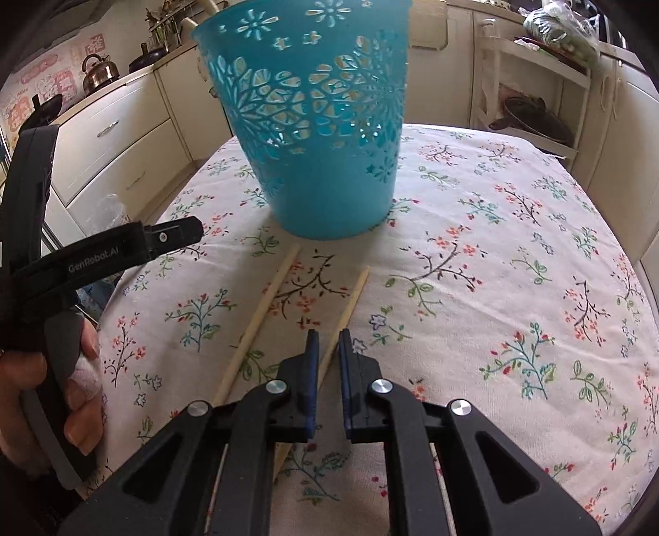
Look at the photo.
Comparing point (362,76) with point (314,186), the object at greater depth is point (314,186).
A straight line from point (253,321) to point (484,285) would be 142 millimetres long.
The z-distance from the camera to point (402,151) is 248 millimetres.
